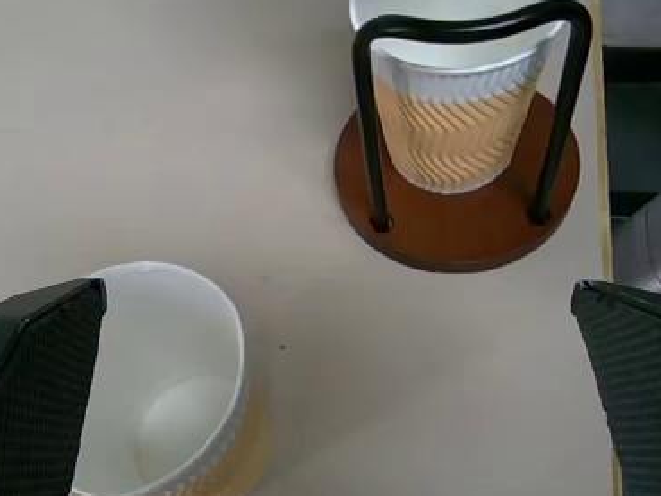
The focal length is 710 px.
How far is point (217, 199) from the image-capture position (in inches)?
13.29

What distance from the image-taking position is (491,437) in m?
0.270

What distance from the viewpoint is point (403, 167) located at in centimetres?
30.8

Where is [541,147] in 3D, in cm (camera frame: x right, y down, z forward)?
(9.1, -4.4, 31.6)

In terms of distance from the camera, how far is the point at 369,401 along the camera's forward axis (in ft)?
0.925

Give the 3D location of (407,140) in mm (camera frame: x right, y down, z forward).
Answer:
(30, -43, 283)

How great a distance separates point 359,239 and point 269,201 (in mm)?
48

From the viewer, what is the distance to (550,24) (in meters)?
0.226

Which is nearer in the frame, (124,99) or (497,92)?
(497,92)

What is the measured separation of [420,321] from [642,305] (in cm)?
20.5

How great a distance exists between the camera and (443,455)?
0.269m

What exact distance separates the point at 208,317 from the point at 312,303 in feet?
0.253

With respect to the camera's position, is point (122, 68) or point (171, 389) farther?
point (122, 68)

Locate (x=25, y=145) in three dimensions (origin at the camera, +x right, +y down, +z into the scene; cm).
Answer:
(-16.5, -5.6, 36.9)

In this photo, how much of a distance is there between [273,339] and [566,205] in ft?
0.446

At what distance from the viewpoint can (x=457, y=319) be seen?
0.295 metres

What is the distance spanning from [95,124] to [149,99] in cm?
3.2

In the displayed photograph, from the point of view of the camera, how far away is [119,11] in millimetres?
406

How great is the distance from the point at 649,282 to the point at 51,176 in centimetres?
36.6

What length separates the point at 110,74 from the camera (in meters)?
0.385

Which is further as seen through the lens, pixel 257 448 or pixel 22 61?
pixel 22 61
